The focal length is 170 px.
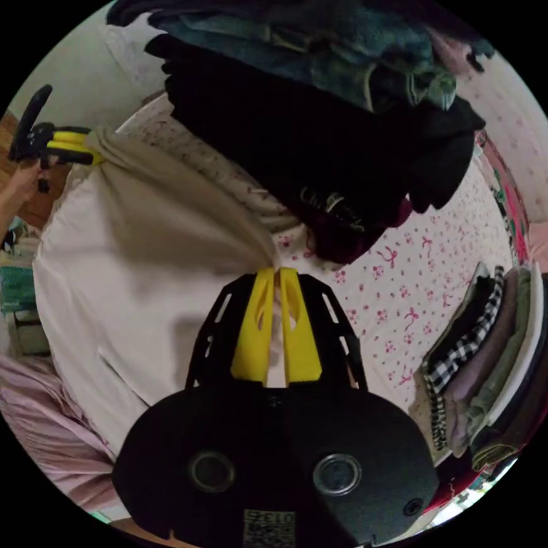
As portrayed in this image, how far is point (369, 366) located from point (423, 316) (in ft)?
0.398

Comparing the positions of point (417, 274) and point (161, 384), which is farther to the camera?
point (417, 274)

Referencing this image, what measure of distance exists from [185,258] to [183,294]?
46 millimetres

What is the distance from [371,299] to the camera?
216mm

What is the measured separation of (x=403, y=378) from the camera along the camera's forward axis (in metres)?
0.207

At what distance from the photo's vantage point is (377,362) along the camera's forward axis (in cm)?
20.8

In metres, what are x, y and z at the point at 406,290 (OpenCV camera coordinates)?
(0.198, 0.026, 0.219)

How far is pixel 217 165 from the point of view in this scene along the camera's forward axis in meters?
0.214

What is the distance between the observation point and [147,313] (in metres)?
0.189

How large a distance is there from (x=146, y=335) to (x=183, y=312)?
0.062m

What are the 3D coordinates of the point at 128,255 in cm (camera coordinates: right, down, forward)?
(-21.1, -2.5, 20.1)

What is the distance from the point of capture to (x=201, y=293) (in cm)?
20.2

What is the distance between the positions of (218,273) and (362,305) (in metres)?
0.192

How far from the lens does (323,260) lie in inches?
8.52

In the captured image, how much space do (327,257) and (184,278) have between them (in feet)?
0.592

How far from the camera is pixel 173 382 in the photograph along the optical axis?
0.588ft

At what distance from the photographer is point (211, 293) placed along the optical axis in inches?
8.01

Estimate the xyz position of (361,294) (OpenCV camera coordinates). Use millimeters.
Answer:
(116, 27, 216)

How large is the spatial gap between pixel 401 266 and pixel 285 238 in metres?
0.188

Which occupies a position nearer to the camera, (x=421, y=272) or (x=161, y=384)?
(x=161, y=384)

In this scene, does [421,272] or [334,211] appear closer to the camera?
[334,211]
